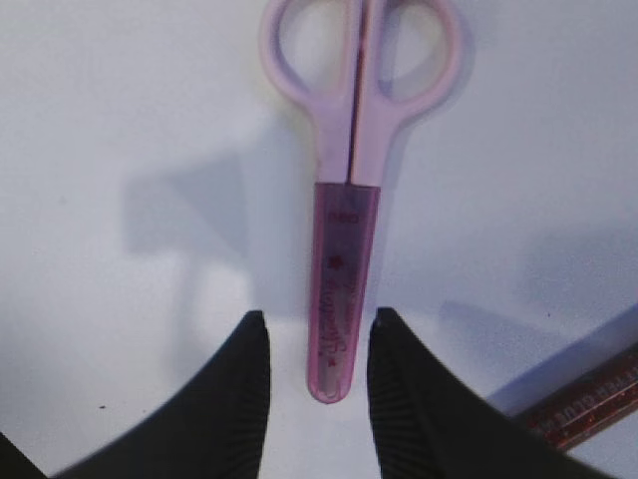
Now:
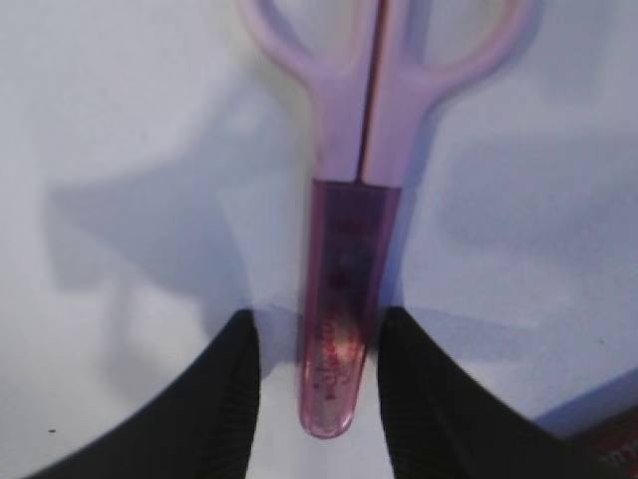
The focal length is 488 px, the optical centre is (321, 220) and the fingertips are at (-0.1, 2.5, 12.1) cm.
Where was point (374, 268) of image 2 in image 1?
[363, 252]
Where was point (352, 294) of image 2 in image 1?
[347, 272]
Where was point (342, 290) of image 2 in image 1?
[339, 269]
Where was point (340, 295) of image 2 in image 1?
[337, 273]
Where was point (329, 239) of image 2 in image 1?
[328, 227]
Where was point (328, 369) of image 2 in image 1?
[329, 338]
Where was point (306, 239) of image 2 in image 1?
[310, 232]
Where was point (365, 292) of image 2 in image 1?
[356, 271]
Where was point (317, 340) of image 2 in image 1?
[320, 312]
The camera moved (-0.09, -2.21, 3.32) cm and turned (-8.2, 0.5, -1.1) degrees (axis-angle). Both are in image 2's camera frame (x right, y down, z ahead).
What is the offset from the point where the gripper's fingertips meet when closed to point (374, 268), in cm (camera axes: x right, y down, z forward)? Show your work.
In image 1: (363, 252)
Lens distortion: small
Corrected for the turn = (363, 252) rotated by (8.2, -0.5, 1.1) degrees = (359, 183)
Shift in y = 183 - 268 = -85 px
Pixels from centre = 183 - 220 = -37 px
Depth = (focal length * move down - pixels from centre * move ahead) / shift = (488 * (-2.21) - (-37) * 3.32) / (-85) = (-1078.48 - (-122.84)) / (-85) = -955.64 / (-85) = 11.2 cm
Right of the camera = (x - centre x) * depth / focal length = (374 - 321) * 11.2 / 488 = 1.2 cm
Down from the camera = (y - centre y) * depth / focal length = (268 - 220) * 11.2 / 488 = 1.1 cm
Offset = (right, down, depth) - fingertips = (1.2, 1.1, 11.2) - (-0.1, 2.5, 12.1) = (1.3, -1.4, -0.9) cm
Would the fingertips close on that exact spot? maybe
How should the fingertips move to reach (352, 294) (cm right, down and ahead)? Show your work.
In image 1: (347, 272)
Lens distortion: small
Corrected for the turn = (347, 272) rotated by (8.2, -0.5, 1.1) degrees = (342, 202)
Shift in y = 202 - 294 = -92 px
Pixels from centre = 202 - 220 = -18 px
Depth = (focal length * move down - pixels from centre * move ahead) / shift = (488 * (-2.21) - (-18) * 3.32) / (-92) = (-1078.48 - (-59.76)) / (-92) = -1018.72 / (-92) = 11.1 cm
Right of the camera = (x - centre x) * depth / focal length = (352 - 321) * 11.1 / 488 = 0.7 cm
Down from the camera = (y - centre y) * depth / focal length = (294 - 220) * 11.1 / 488 = 1.7 cm
Offset = (right, down, depth) - fingertips = (0.7, 1.7, 11.1) - (-0.1, 2.5, 12.1) = (0.8, -0.8, -1.0) cm
Would the fingertips close on that exact spot? maybe
